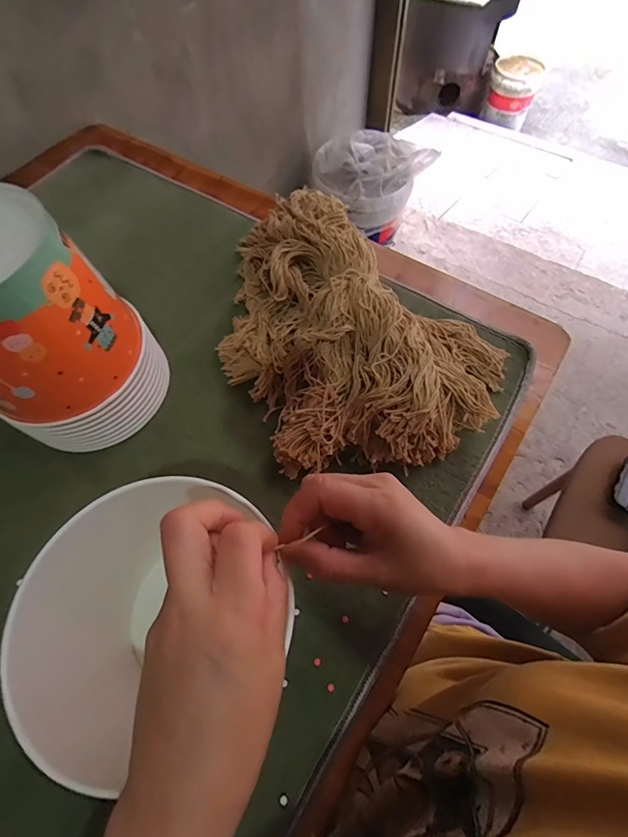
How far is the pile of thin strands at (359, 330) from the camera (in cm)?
44.0
